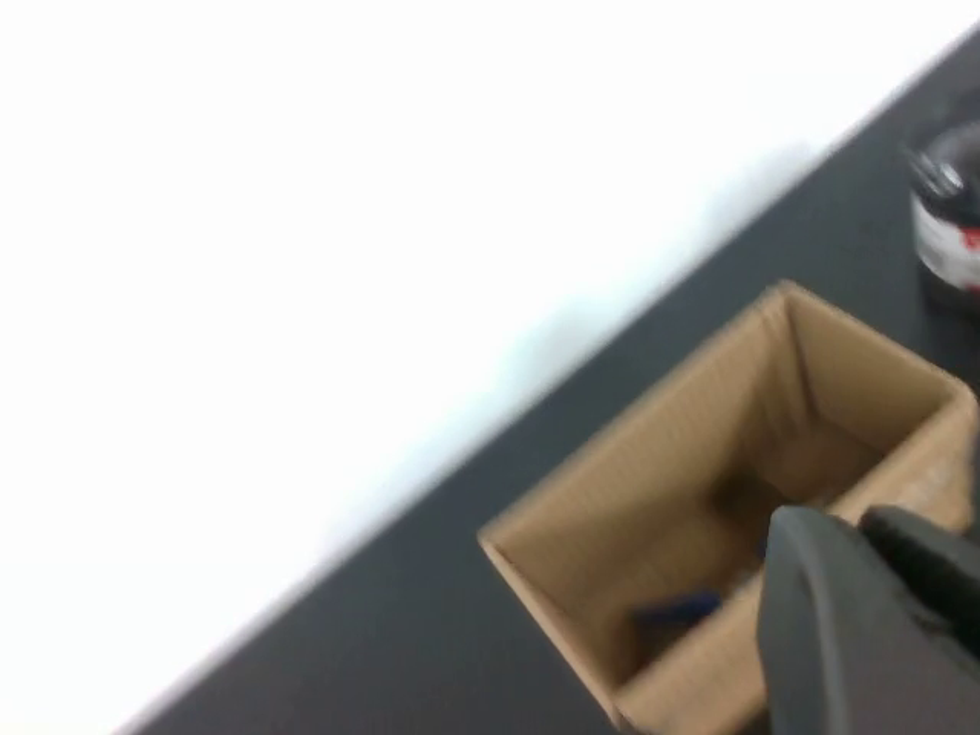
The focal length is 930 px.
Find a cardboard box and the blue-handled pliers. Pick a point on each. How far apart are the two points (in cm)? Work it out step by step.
Cardboard box: at (720, 461), depth ≈ 50.0 cm
Blue-handled pliers: at (674, 611), depth ≈ 49.2 cm
Offset in the image plane ≈ 8.3 cm
Depth offset = 50.0 - 49.2 = 0.8 cm
Straight-line distance = √(offset in the image plane² + depth offset²) = √(8.3² + 0.8²) = 8.3 cm
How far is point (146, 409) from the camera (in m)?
0.51
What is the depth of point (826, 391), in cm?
48.7
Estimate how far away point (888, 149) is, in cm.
61.6
